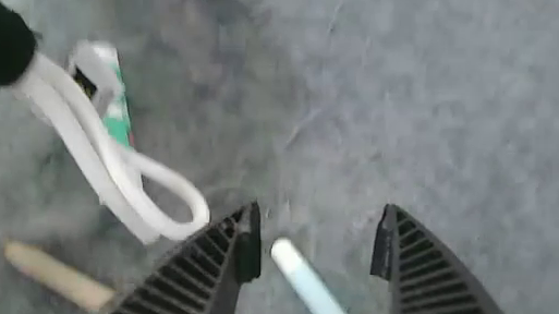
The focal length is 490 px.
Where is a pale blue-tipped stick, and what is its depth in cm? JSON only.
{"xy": [302, 276], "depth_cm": 24.0}
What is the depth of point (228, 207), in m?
0.246
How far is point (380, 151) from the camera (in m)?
0.276
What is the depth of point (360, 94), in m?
0.288
